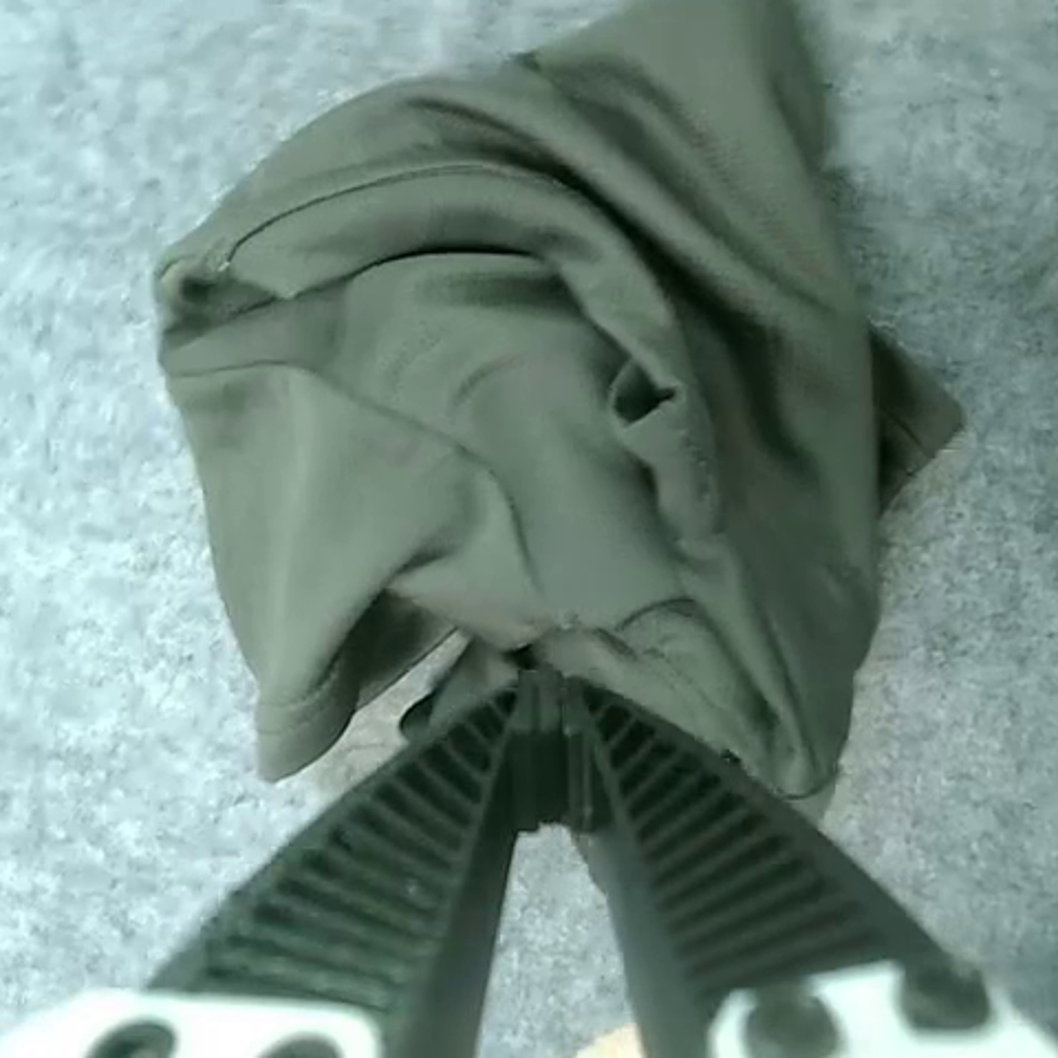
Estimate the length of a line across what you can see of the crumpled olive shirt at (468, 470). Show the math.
True size: about 17.5 cm
Edges: (211, 534), (911, 362)
Apparent size = sqrt((911 - 211)^2 + (534 - 362)^2) = 721 px
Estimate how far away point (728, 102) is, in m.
0.202
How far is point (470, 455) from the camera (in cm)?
20.0
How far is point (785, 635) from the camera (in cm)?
17.7
